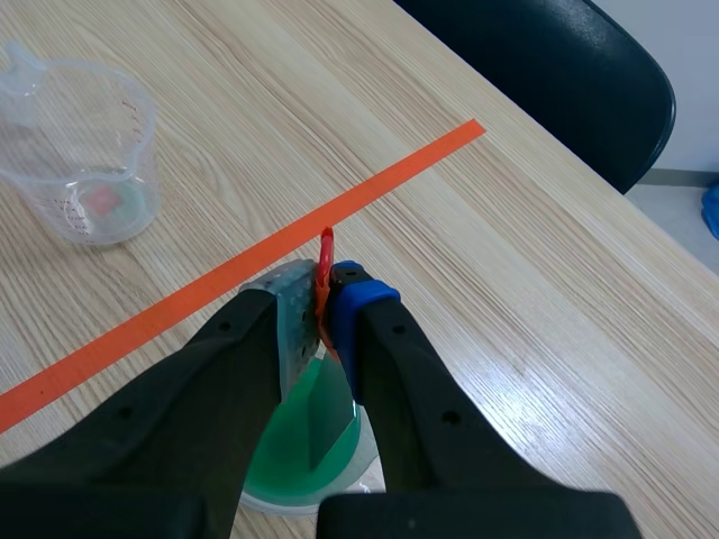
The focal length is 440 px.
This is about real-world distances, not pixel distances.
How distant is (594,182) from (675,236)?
1.308 metres

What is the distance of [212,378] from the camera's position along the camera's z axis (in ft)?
0.252

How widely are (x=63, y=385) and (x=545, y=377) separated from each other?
0.319m

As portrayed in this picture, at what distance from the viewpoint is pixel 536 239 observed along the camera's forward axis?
0.386 m

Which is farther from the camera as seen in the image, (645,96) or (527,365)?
(645,96)

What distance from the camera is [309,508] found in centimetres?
23.3

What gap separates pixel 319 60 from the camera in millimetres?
437

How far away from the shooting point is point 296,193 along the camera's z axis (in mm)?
356

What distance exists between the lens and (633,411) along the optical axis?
1.074 ft

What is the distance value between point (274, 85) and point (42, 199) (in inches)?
9.23

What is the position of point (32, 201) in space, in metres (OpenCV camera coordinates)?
(-0.189, -0.037, 0.245)

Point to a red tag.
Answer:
(326,253)

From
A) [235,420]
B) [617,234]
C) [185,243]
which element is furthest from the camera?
[617,234]

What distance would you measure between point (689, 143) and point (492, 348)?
146.1 centimetres

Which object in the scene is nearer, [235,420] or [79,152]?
[235,420]

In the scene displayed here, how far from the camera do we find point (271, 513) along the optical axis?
24.4 cm

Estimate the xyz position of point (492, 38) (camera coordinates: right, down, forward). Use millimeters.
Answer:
(143, -258, 493)

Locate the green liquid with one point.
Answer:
(309, 432)

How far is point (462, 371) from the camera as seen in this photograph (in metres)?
0.314

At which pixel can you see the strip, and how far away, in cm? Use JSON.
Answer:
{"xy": [325, 288], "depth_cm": 12.4}
